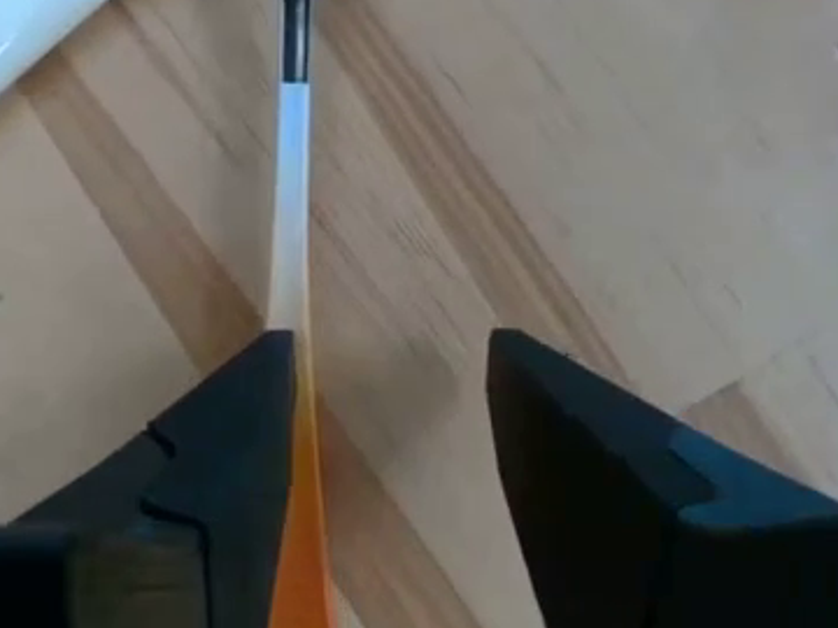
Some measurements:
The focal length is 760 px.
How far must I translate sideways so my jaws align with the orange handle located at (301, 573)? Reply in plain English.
1.3 cm left to line up with the orange handle located at (301, 573).
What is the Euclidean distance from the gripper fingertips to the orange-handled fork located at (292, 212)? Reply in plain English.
My estimate: 2.6 cm.
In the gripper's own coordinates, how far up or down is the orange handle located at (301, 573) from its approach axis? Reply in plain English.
3.3 cm down in the tool frame.
